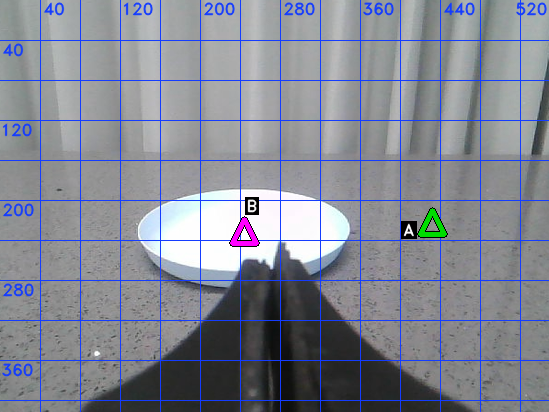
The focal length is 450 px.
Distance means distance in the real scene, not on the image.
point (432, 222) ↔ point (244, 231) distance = 194 mm.
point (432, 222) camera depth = 464 mm.
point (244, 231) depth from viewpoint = 435 mm.
